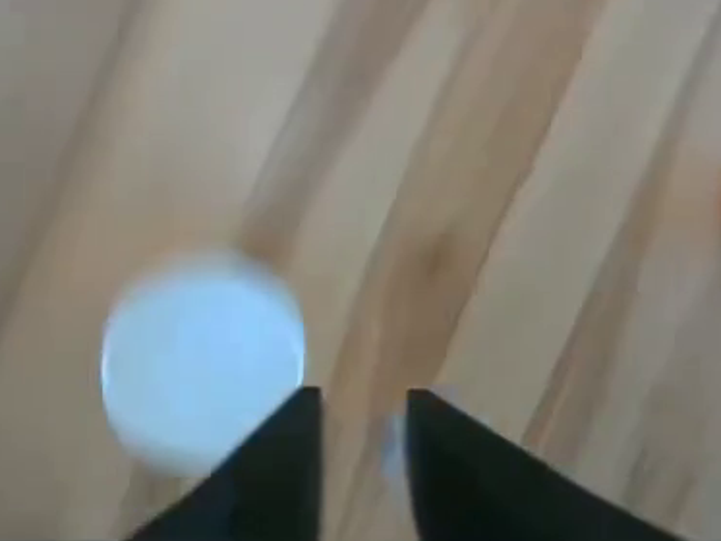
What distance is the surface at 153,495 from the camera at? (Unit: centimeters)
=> The surface at 153,495 sits about 26.8 cm away.
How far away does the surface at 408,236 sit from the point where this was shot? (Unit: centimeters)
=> Approximately 28.0 cm.
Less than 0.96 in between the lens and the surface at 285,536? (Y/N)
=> N.
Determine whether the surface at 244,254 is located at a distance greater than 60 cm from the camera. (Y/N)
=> N.
